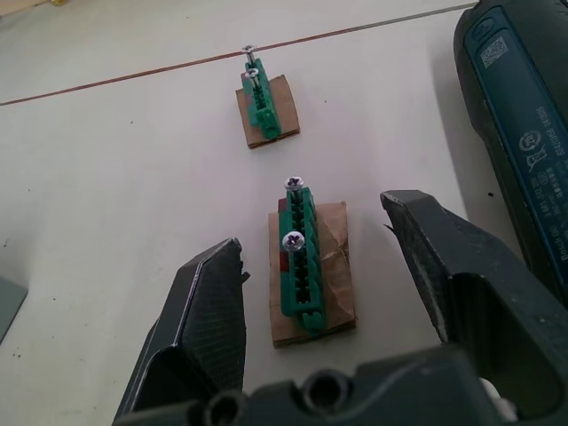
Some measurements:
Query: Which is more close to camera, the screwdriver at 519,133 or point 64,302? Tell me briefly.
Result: The screwdriver at 519,133, I think.
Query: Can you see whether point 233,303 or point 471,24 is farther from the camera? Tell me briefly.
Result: Looks like point 471,24.
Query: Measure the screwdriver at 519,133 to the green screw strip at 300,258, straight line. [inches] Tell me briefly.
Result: That's roughly 2.9 in.
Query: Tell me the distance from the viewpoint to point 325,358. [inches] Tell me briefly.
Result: Close to 3.9 in.
